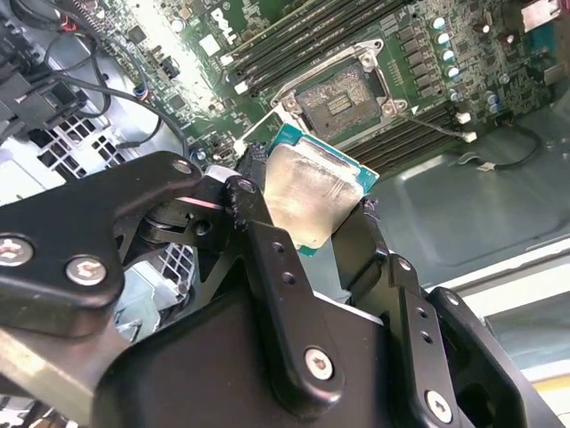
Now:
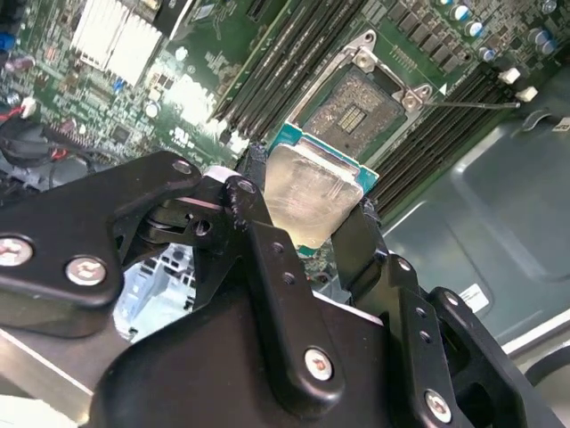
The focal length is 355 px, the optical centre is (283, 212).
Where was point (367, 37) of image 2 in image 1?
[376, 43]
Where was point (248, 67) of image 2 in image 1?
[279, 25]
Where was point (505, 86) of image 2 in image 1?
[457, 125]
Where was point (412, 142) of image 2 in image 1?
[377, 142]
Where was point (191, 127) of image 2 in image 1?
[204, 54]
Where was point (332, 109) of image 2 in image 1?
[328, 90]
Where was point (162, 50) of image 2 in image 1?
out of view
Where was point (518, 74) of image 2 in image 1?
[469, 119]
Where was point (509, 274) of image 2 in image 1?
[416, 257]
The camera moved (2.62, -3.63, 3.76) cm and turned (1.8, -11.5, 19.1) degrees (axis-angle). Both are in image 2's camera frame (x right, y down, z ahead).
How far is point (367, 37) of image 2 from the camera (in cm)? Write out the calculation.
In image 1: (376, 43)
Lens distortion: small
With the camera's turn undone = (376, 43) rotated by (-1.8, 11.5, -19.1) degrees = (390, 13)
Disparity in y = 13 - 37 = -24 px
Pixels from centre = 13 - 212 = -199 px
Depth = (focal length * move down - pixels from centre * move ahead) / disparity = (355 * (-3.63) - (-199) * 3.76) / (-24) = (-1288.65 - (-748.24)) / (-24) = -540.41 / (-24) = 22.5 cm
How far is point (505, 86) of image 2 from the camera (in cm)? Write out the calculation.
In image 1: (457, 125)
Lens distortion: small
With the camera's turn undone = (457, 125) rotated by (-1.8, 11.5, -19.1) degrees = (510, 57)
Disparity in y = 57 - 86 = -29 px
Pixels from centre = 57 - 212 = -155 px
Depth = (focal length * move down - pixels from centre * move ahead) / disparity = (355 * (-3.63) - (-155) * 3.76) / (-29) = (-1288.65 - (-582.8)) / (-29) = -705.85 / (-29) = 24.3 cm
